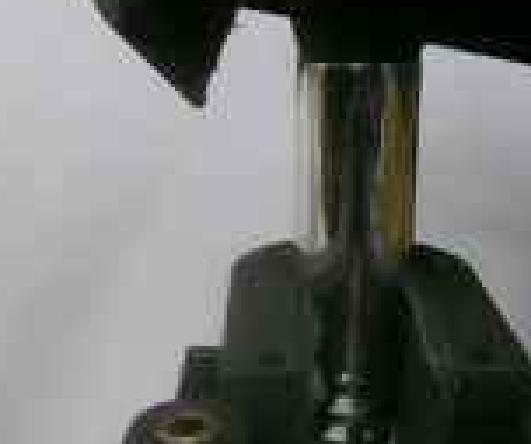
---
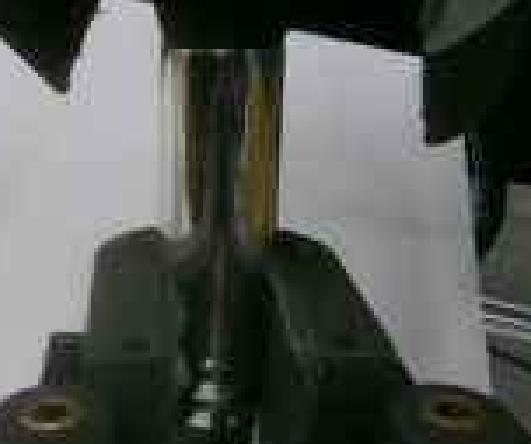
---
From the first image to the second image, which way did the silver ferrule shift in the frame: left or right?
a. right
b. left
b
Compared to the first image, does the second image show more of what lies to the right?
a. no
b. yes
b
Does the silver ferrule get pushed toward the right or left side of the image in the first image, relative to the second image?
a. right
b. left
a
